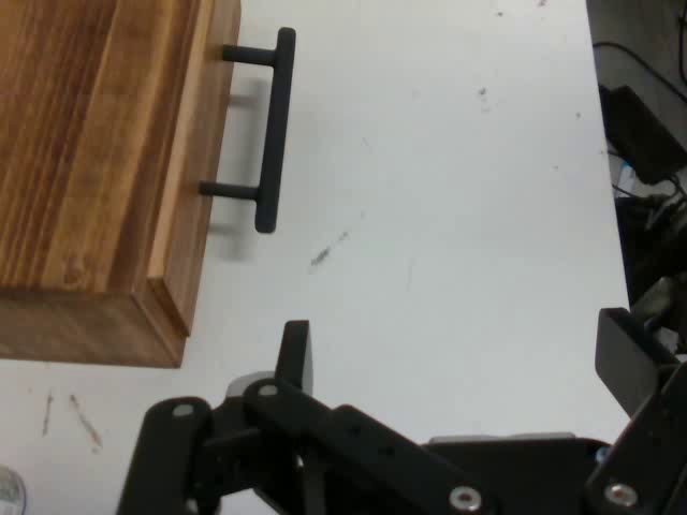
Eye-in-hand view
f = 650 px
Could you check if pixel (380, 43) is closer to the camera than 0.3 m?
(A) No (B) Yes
A
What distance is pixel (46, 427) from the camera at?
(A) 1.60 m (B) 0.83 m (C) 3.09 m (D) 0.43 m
D
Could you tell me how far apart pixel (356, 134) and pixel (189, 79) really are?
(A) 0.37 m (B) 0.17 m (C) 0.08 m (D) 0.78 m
B
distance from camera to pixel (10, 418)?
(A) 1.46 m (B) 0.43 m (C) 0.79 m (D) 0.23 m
B
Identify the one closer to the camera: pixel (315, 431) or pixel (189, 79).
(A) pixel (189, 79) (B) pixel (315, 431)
B
